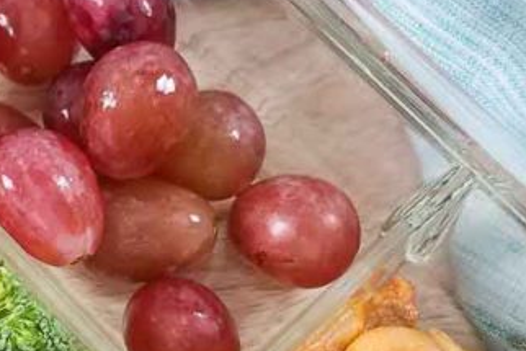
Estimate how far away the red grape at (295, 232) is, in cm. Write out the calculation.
Edge pixels: (228, 230), (361, 230)
Actual size ~ 2.4 cm
Size in pixels = 361 - 228 = 133 px
Focal length ~ 1470 px
Distance from the camera = focal length * actual size / size in pixels = 1470 * 2.4 / 133 = 26.5 cm
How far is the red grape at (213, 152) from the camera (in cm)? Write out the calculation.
Edge pixels: (243, 100), (198, 196)
Actual size ~ 1.9 cm
Size in pixels = sqrt((243 - 198)**2 + (196 - 100)**2) = 106 px
Distance from the camera = focal length * actual size / size in pixels = 1470 * 1.9 / 106 = 26.3 cm
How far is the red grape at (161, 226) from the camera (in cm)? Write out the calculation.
Edge pixels: (103, 232), (217, 232)
Actual size ~ 2.0 cm
Size in pixels = 217 - 103 = 114 px
Distance from the camera = focal length * actual size / size in pixels = 1470 * 2.0 / 114 = 25.8 cm
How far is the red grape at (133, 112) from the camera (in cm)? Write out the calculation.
Edge pixels: (139, 44), (139, 181)
Actual size ~ 2.3 cm
Size in pixels = 181 - 44 = 137 px
Distance from the camera = focal length * actual size / size in pixels = 1470 * 2.3 / 137 = 24.7 cm
